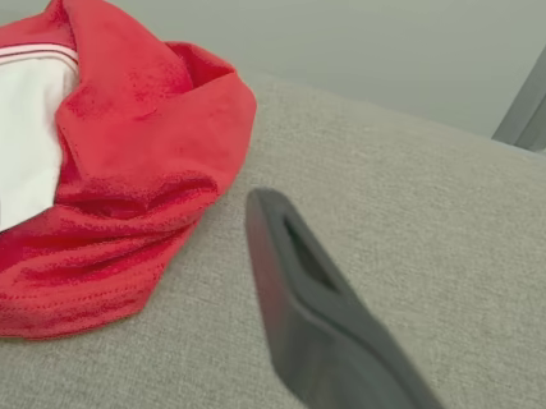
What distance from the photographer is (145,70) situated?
0.322 m

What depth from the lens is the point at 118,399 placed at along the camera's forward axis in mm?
215

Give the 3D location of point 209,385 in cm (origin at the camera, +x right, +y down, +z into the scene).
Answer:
(-2.3, 6.6, 23.2)

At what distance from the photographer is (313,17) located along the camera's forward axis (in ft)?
2.229

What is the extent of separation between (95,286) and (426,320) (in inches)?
5.86

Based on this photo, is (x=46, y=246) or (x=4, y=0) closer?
(x=46, y=246)

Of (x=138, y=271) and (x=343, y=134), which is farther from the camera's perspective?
(x=343, y=134)

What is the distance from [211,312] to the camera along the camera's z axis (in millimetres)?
259

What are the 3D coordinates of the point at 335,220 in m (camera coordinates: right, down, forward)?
(0.030, 0.008, 0.335)

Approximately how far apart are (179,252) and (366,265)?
90mm

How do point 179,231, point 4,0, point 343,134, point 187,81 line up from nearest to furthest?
1. point 179,231
2. point 187,81
3. point 343,134
4. point 4,0

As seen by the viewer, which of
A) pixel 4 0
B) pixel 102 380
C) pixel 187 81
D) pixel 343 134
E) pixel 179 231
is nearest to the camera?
pixel 102 380

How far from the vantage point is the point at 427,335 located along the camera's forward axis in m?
0.292

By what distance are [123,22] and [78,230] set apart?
0.464 ft

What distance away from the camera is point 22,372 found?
0.685 ft

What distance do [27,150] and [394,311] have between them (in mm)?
173

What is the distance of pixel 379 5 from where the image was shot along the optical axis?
2.241ft

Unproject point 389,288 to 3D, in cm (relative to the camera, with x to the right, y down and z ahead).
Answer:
(5.1, 3.8, 30.7)

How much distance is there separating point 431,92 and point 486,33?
8.0cm

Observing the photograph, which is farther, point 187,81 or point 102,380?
point 187,81

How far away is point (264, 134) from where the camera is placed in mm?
385

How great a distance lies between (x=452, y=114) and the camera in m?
0.774

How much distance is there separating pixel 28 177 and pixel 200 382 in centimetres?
10.3
